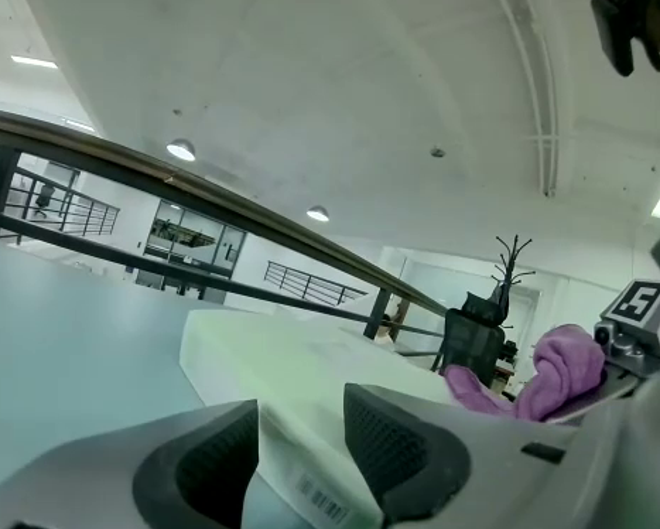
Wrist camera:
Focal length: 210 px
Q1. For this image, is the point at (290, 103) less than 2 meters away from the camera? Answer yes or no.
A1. No.

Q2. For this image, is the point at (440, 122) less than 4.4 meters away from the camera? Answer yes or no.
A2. Yes.

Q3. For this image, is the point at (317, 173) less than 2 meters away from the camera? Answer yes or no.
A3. No.

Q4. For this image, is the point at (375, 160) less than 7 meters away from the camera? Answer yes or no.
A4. Yes.

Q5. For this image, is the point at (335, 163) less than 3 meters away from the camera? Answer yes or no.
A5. No.

